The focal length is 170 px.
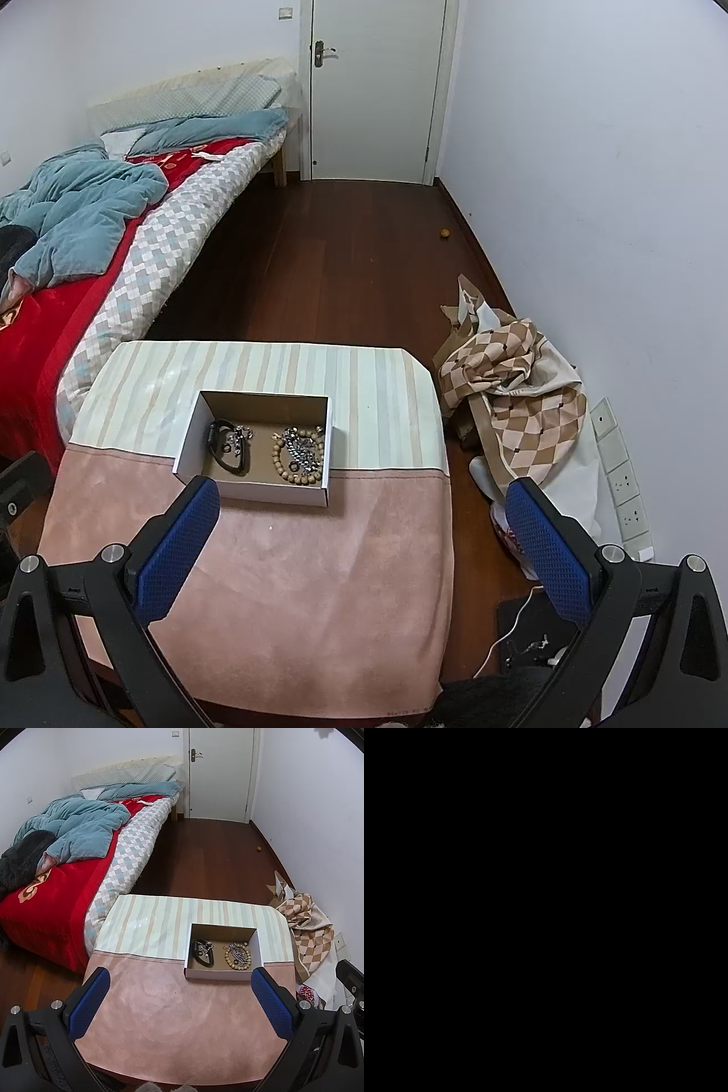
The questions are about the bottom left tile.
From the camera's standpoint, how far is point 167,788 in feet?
4.825

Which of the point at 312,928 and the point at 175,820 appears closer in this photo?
the point at 312,928

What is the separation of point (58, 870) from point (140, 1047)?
765mm

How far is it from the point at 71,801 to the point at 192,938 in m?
1.257

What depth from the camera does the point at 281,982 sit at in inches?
15.08

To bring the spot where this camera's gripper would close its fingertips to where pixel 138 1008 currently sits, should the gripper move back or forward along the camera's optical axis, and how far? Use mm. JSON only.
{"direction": "forward", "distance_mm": 222}

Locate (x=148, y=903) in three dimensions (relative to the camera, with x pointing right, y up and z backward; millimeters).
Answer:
(-109, 21, -561)

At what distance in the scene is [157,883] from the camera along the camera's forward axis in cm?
128.7

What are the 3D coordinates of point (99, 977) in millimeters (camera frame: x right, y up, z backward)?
(-52, -43, -94)

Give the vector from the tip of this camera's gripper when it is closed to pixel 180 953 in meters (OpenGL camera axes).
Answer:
(-0.002, -0.076, -0.319)

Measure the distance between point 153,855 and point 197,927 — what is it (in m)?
1.273

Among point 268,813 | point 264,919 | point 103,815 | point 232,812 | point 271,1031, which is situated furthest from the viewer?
point 232,812

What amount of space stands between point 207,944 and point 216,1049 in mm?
272

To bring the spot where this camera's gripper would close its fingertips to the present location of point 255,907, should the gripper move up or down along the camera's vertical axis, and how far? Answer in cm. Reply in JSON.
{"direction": "up", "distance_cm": 5.1}

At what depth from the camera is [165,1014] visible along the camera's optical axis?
343 mm

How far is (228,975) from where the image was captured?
1.217ft

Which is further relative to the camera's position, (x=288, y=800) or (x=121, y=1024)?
(x=288, y=800)

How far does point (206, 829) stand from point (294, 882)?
1260mm

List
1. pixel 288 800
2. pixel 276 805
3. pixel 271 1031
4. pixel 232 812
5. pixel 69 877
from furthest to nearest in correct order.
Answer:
1. pixel 232 812
2. pixel 276 805
3. pixel 288 800
4. pixel 69 877
5. pixel 271 1031

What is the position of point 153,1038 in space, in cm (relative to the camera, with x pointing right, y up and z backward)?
(-6.3, -28.9, -30.4)

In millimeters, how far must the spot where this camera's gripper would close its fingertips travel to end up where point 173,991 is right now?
298

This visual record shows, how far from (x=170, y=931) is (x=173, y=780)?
198.8 cm

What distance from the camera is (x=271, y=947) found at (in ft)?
1.485

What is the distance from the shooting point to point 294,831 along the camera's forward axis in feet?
3.549

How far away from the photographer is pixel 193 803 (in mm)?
2023

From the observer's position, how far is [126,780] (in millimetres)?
1636

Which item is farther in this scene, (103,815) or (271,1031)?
(103,815)
